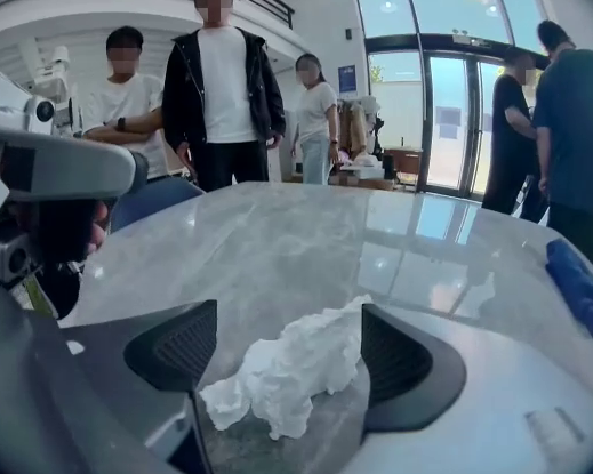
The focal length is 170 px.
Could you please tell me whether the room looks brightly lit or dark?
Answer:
Brightly lit
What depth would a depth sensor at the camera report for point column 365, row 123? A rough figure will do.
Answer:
78 inches
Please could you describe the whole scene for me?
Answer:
A gripper with two dark, ridged fingers is positioned around a crumpled white item, over a shiny grey table with a marbled look. Several people are standing around the room beyond the table. Glass doors and large windows are visible in the background.
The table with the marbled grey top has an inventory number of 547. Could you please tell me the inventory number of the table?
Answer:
547
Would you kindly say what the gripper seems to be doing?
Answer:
Picking up a crumpled white item
